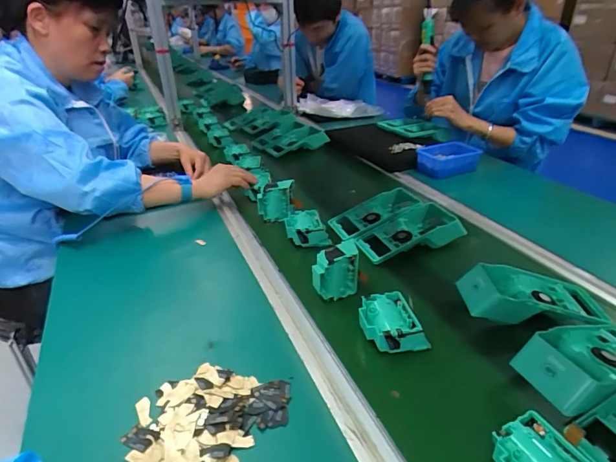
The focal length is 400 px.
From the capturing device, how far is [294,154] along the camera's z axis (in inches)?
46.44

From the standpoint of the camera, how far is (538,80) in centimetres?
117.8

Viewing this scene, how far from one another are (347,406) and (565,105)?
45.39 inches

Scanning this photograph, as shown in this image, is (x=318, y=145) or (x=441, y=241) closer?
(x=441, y=241)

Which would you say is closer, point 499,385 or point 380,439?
point 380,439

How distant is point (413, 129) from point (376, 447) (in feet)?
3.553

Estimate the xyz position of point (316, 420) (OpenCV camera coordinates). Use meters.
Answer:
(0.009, 0.199, 0.418)

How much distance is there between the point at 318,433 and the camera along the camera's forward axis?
40.5 cm

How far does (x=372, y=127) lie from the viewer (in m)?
1.322

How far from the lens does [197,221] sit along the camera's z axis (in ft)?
2.650

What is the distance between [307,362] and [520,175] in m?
0.938

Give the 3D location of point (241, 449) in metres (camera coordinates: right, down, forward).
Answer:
(-0.065, 0.215, 0.391)

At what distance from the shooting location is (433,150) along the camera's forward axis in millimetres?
1092

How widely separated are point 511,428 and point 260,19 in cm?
245.9

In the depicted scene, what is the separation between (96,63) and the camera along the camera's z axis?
2.817 feet

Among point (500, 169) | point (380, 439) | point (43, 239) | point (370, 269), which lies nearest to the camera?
point (380, 439)

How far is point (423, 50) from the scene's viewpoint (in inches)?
48.48

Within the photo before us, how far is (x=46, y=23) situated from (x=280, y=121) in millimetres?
742

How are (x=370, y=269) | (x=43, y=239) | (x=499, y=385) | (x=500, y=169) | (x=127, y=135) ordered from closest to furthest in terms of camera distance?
(x=499, y=385)
(x=370, y=269)
(x=43, y=239)
(x=127, y=135)
(x=500, y=169)

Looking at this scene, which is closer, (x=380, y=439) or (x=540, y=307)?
(x=380, y=439)

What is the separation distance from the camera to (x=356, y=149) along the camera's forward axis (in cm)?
120.5

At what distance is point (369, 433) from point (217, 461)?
0.152m

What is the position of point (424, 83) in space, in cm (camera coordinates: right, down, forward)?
(38.7, -48.7, 131.7)
